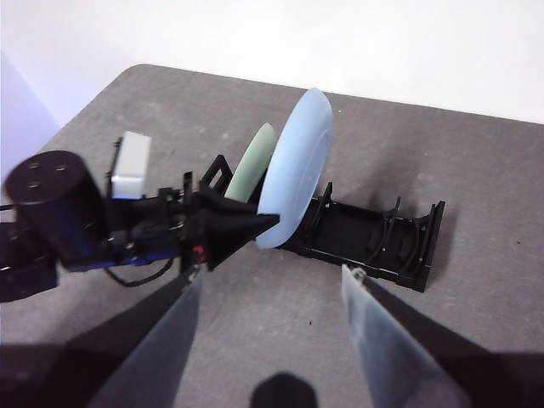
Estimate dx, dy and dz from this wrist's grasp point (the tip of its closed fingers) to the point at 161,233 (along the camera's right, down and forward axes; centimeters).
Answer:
(-12.1, 0.6, 26.1)

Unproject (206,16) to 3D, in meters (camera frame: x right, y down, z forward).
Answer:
(-0.169, -0.434, 0.897)

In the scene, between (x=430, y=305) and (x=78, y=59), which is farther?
(x=78, y=59)

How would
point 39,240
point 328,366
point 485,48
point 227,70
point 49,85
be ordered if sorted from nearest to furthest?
point 39,240 < point 328,366 < point 485,48 < point 227,70 < point 49,85

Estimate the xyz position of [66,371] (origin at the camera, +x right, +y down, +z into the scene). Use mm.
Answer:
(-32, 25, 57)

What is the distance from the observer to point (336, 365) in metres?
0.536

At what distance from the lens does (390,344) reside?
9.6 centimetres

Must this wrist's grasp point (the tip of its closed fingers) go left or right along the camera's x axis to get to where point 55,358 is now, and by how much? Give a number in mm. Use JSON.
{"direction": "left", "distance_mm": 32}

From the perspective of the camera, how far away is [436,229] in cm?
55.7

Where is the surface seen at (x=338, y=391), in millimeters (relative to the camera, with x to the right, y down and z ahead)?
(80, 253, 515)

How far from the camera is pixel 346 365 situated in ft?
1.751

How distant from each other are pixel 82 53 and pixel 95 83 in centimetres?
10.8

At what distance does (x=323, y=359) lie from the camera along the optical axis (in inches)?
21.38

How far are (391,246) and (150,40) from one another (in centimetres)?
83.5

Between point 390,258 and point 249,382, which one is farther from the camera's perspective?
point 390,258

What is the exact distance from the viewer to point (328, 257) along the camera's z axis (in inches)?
24.63

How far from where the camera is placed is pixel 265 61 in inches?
36.43

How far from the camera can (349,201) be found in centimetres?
70.4

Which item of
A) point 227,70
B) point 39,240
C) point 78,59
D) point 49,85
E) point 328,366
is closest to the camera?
point 39,240

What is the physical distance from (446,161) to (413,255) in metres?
0.238

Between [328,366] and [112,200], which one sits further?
[328,366]

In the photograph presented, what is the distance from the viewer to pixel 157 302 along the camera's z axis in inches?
3.89

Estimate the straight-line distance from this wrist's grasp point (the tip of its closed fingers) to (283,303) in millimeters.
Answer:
487

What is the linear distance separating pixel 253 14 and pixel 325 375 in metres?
0.730

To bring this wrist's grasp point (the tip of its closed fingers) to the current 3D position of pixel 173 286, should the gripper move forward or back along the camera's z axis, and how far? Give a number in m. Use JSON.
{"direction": "back", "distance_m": 0.023}

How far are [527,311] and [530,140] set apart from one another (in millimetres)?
349

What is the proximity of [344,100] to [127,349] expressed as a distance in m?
0.862
